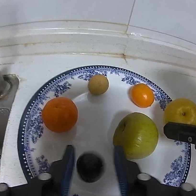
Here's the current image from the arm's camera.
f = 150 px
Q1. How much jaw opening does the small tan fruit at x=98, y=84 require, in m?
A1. Close to 0.028 m.

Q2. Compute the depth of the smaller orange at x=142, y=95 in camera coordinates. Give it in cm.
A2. The camera is 18.5 cm from the smaller orange at x=142, y=95.

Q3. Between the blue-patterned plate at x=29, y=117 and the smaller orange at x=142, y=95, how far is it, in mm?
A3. Roughly 144 mm in a straight line.

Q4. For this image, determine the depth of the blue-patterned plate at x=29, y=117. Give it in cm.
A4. Roughly 16.1 cm from the viewpoint.

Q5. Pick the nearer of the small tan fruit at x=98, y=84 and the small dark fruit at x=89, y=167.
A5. Looks like the small dark fruit.

